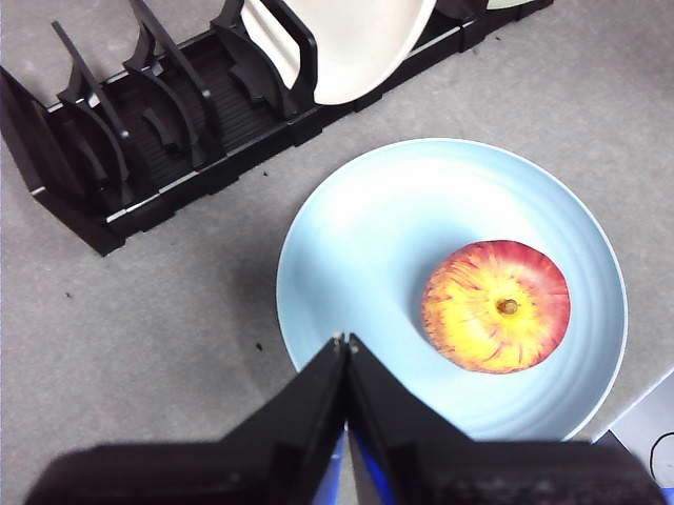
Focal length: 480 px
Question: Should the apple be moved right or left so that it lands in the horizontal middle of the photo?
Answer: left

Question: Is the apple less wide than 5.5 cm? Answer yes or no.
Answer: no

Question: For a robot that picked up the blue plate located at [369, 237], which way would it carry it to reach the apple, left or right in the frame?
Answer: right

